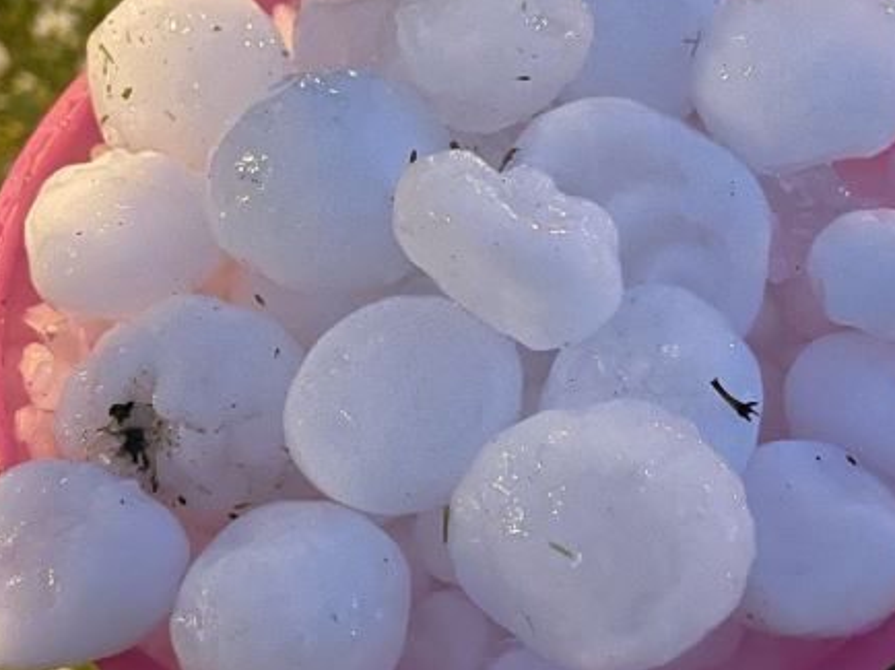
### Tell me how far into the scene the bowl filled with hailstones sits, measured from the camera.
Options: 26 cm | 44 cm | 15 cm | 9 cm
44 cm

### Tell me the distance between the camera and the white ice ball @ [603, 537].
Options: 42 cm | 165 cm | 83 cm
42 cm

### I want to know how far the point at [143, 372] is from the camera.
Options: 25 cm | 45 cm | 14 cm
45 cm

